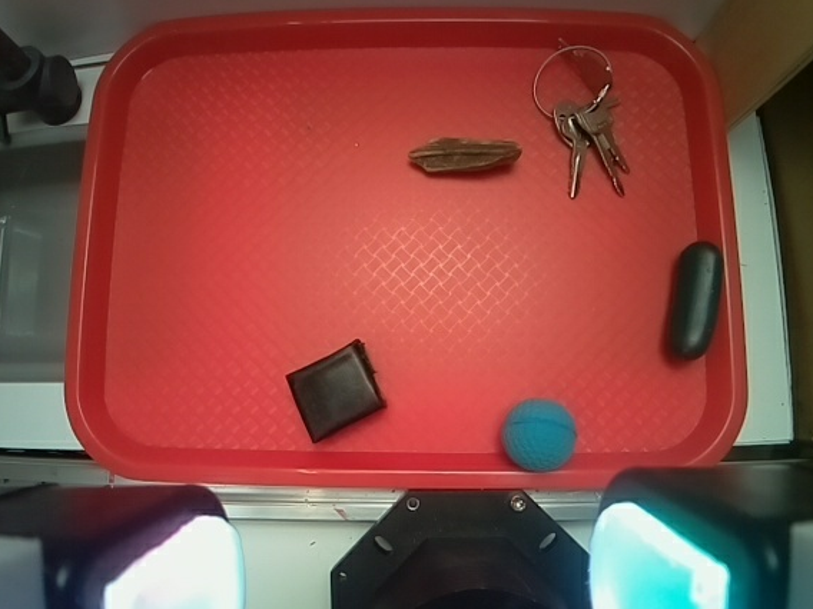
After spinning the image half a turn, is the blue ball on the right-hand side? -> no
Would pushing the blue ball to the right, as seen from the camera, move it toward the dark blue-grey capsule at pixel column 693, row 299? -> yes
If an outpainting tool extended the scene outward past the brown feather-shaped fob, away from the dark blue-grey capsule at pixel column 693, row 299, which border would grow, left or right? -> left
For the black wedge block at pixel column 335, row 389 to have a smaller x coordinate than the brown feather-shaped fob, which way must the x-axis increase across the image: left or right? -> right
